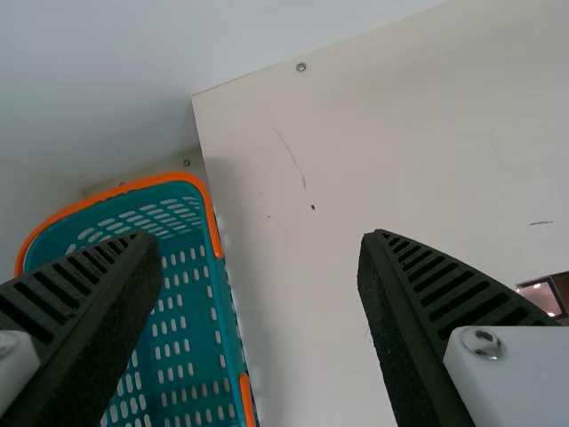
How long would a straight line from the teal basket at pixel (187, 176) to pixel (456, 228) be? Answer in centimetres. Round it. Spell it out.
thirty-three centimetres
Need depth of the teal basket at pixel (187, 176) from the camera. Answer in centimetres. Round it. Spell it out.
forty-four centimetres
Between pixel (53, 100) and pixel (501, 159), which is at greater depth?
pixel (53, 100)
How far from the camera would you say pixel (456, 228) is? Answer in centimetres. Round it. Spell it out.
forty centimetres
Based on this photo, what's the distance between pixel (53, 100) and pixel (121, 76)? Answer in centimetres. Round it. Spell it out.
ten centimetres
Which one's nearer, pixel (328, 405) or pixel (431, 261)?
pixel (431, 261)
